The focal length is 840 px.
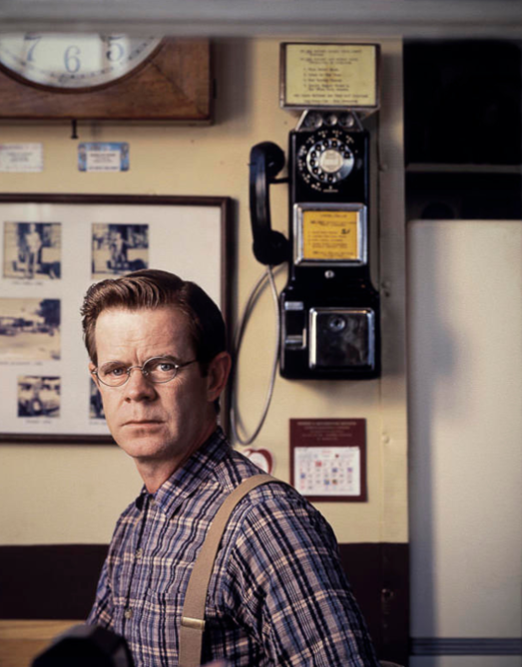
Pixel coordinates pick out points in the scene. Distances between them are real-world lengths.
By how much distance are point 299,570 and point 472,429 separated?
127 cm

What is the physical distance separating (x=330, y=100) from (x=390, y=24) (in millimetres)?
1648

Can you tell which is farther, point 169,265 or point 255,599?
point 169,265

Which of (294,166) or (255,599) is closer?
(255,599)

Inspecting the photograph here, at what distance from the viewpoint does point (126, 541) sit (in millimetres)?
1749

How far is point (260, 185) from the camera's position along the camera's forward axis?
2.46 metres

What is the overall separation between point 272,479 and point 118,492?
3.43 ft

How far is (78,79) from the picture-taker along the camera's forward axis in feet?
8.22

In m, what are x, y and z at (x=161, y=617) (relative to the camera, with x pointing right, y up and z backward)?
(-0.18, -0.52, -1.52)

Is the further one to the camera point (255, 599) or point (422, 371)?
point (422, 371)

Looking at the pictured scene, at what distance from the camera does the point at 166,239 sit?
2564 millimetres

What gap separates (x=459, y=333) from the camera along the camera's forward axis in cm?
259

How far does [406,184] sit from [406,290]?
0.62 meters

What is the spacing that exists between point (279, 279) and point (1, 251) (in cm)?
85

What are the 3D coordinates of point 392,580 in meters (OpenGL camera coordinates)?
(0.39, -0.73, -2.47)

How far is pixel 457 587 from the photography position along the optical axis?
2500 mm

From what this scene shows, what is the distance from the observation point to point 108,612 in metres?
1.74

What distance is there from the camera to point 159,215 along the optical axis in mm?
2563

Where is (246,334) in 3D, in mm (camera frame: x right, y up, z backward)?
(-46, -4, -2550)

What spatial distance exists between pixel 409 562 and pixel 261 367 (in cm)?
73

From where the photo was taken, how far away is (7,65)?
2485 mm
